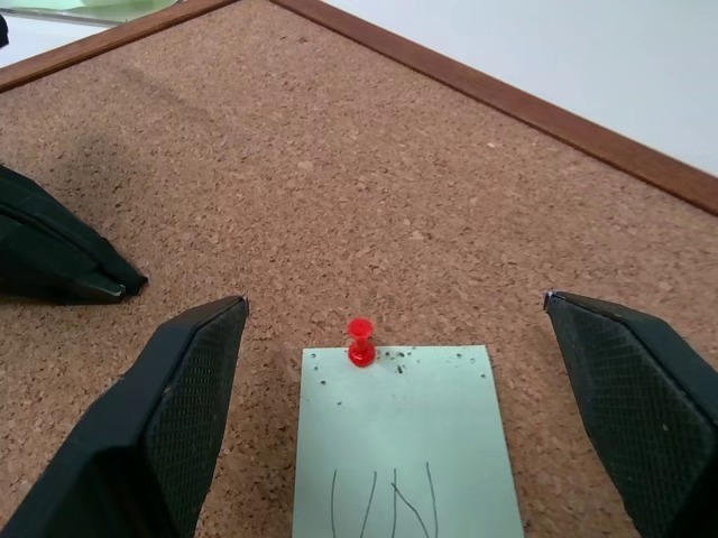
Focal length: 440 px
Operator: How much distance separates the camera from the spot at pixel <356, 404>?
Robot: 11.2 cm
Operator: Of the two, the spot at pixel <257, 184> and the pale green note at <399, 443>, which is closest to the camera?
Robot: The pale green note at <399, 443>
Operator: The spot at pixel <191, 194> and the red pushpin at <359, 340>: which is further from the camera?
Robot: The spot at pixel <191, 194>
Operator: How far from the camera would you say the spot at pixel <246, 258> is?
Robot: 14.2 cm
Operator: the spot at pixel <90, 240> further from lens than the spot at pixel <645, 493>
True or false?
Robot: True
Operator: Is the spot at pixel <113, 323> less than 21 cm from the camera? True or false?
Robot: True
